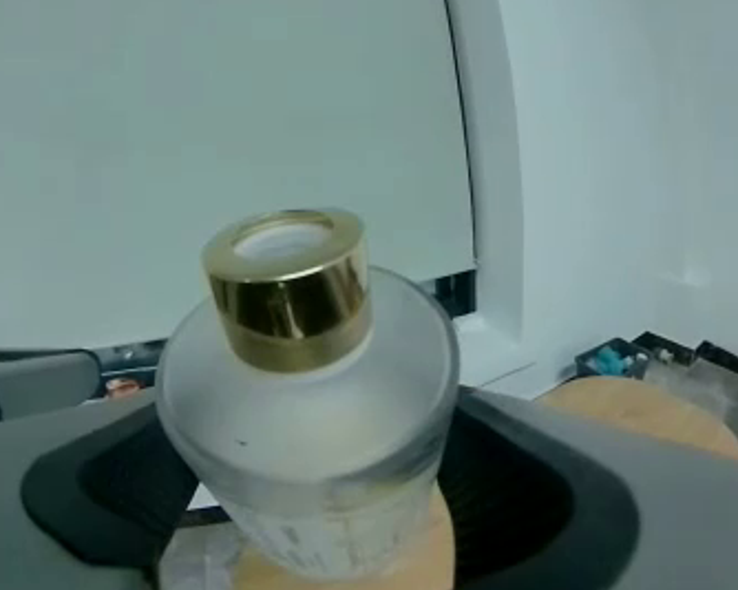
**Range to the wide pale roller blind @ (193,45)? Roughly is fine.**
655 mm

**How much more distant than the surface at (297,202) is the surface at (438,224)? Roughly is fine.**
204 mm

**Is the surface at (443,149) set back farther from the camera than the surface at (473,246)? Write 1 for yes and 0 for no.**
0

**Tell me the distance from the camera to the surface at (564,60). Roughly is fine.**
872 mm

